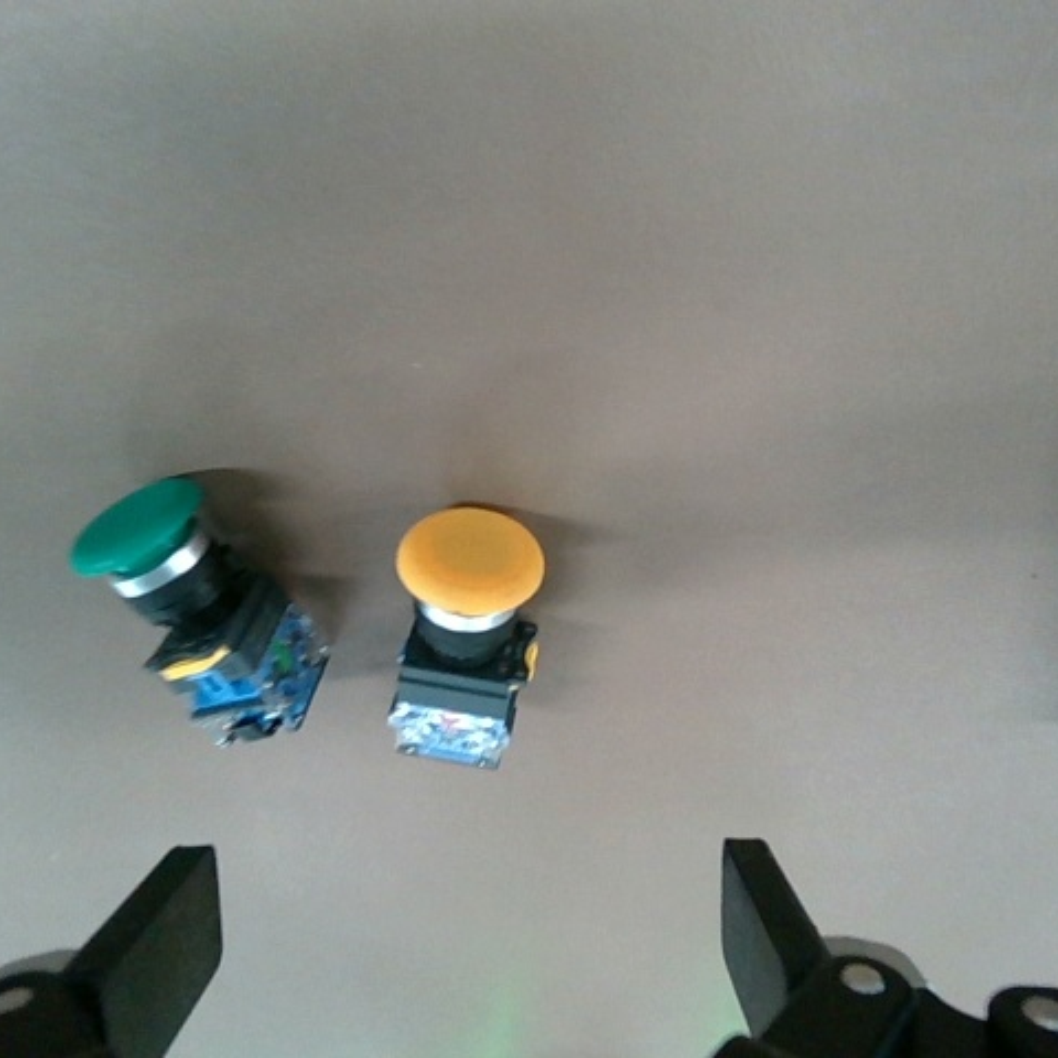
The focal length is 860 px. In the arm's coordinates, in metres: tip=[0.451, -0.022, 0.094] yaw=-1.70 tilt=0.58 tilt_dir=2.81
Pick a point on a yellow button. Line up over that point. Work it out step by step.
Yellow button: pixel (466, 629)
Spot straight below the gripper: (524, 598)
Offset right in the image ≈ -0.015 m
Offset up in the image ≈ -0.009 m
Image right, in the arm's axes = (cos(yaw), sin(yaw)) = (cos(-1.70), sin(-1.70)) = (-0.129, -0.992)
Image up, in the arm's axes = (-sin(yaw), cos(yaw)) = (0.992, -0.129)
Move = offset right × image right + offset up × image up = -0.015 × (-0.129, -0.992) + (-0.009) × (0.992, -0.129) = (-0.007, 0.016) m
New position = tip + move = (0.451, -0.022) + (-0.007, 0.016) = (0.444, -0.006) m
Distance to move = √((-0.007)² + 0.016²) = 0.017 m
Lined up before moving (within 0.02 m)? 0.017 < 0.02, so yes
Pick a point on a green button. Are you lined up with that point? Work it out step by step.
Green button: pixel (192, 607)
Spot straight below the gripper: (524, 598)
Offset right in the image ≈ -0.094 m
Offset up in the image ≈ -0.009 m
Image right, in the arm's axes = (cos(yaw), sin(yaw)) = (cos(-1.70), sin(-1.70)) = (-0.129, -0.992)
Image up, in the arm's axes = (-sin(yaw), cos(yaw)) = (0.992, -0.129)
Move = offset right × image right + offset up × image up = -0.094 × (-0.129, -0.992) + (-0.009) × (0.992, -0.129) = (0.003, 0.094) m
New position = tip + move = (0.451, -0.022) + (0.003, 0.094) = (0.454, 0.072) m
Distance to move = √(0.003² + 0.094²) = 0.094 m
Lined up (within 0.02 m)? 0.094 ≥ 0.02, so no
